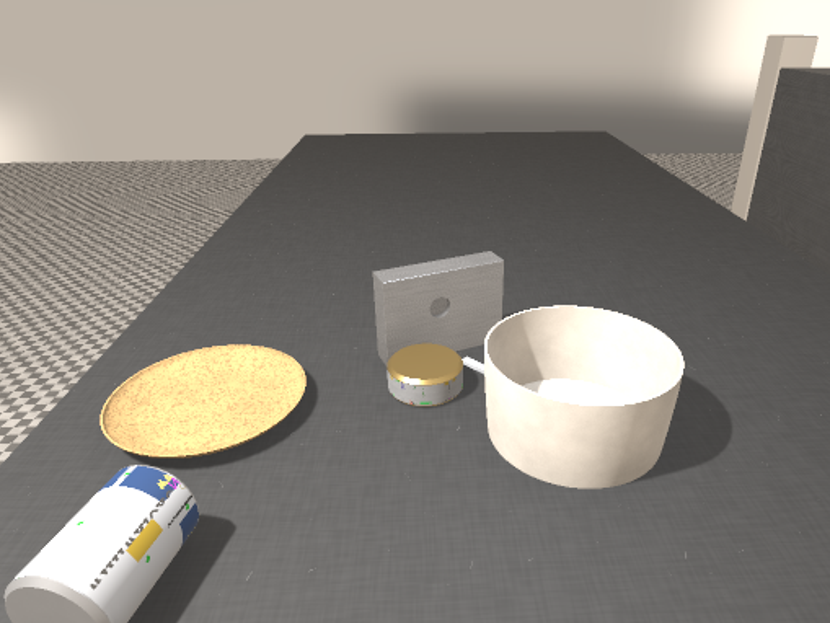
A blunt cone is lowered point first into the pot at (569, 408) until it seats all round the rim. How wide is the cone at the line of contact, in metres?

0.181m

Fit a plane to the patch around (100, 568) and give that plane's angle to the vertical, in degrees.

50 deg

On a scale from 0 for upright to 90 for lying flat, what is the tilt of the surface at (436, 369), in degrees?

89 deg

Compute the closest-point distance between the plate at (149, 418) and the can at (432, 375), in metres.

0.089m

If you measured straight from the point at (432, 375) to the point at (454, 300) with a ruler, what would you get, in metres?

0.117m

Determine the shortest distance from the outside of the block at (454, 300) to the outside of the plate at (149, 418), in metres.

0.098m

